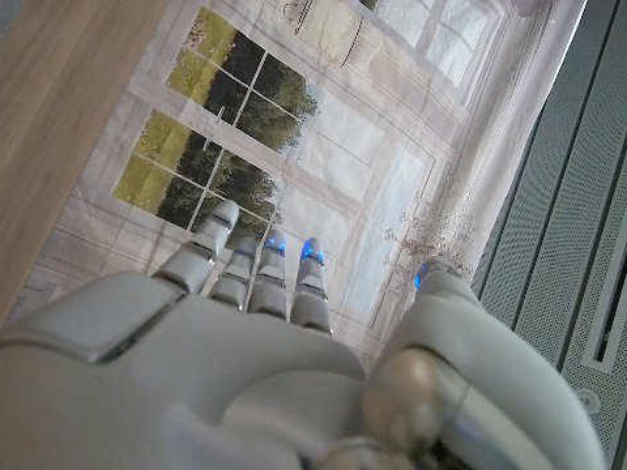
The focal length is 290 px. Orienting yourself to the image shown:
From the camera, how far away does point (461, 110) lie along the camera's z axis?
2.359ft

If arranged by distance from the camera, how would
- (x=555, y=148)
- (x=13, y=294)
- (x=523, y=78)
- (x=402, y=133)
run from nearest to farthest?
(x=13, y=294)
(x=402, y=133)
(x=523, y=78)
(x=555, y=148)

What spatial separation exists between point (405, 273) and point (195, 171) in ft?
1.594

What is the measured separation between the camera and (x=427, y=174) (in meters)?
0.690

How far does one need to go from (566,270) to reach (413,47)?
3.661 ft

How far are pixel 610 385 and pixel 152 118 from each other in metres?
1.483

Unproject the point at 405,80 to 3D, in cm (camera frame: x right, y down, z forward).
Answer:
(19.8, -31.0, 65.1)

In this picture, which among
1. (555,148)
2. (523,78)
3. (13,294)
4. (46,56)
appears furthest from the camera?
(555,148)

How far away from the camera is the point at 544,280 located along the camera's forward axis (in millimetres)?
1281

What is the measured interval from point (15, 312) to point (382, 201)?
0.665 metres

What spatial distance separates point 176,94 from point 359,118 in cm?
35.1

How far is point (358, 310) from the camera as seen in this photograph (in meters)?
0.636

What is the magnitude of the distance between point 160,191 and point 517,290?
1.500 metres

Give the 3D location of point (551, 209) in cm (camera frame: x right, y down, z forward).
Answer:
(107.8, -10.4, 137.0)

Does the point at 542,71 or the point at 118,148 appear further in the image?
the point at 542,71

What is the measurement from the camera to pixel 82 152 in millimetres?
417

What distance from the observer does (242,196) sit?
1.760 ft

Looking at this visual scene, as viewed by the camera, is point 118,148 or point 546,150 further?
point 546,150

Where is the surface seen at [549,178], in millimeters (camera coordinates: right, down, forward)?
(1117, -247, 1440)

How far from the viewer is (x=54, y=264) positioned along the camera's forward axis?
0.433 meters

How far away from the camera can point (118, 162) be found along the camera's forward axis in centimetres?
46.3

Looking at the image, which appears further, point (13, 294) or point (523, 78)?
point (523, 78)

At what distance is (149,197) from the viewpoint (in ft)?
1.574
